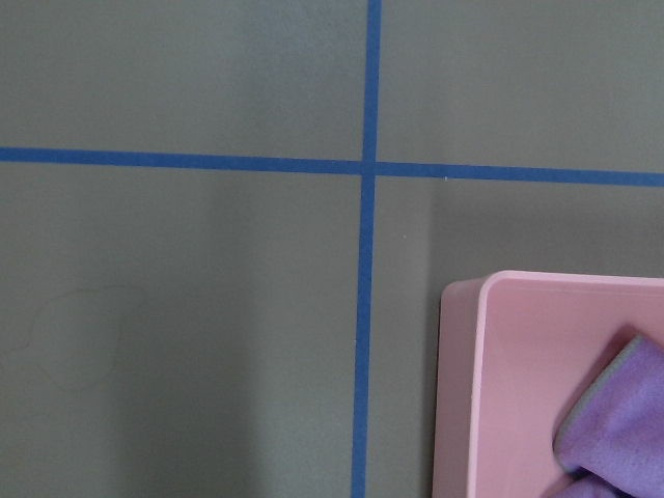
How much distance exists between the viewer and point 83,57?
12.54 inches

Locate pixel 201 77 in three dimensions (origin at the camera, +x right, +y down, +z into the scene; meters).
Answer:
(-0.089, -0.115, 0.324)

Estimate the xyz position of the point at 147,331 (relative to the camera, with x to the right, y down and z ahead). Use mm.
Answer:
(-124, 56, 321)

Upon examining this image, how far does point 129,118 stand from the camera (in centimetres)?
32.0

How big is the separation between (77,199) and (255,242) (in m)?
0.121

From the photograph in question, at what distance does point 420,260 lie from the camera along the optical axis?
1.096 feet

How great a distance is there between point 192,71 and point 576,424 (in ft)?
1.158

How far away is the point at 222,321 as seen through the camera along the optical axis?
12.76 inches

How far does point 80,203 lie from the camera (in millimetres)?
318

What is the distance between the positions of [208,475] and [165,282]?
0.133m

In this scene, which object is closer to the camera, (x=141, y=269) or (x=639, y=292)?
(x=141, y=269)

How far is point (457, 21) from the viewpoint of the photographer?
1.106ft

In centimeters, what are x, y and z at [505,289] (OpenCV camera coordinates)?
(12.1, 3.0, 33.6)

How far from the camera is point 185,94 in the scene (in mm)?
323

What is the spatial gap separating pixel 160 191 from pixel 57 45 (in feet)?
0.387

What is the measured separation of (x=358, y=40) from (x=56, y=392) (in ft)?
1.024

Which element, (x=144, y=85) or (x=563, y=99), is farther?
(x=563, y=99)

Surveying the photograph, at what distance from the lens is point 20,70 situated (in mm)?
315

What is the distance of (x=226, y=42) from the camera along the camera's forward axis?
32.5cm

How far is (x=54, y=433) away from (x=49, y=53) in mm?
252
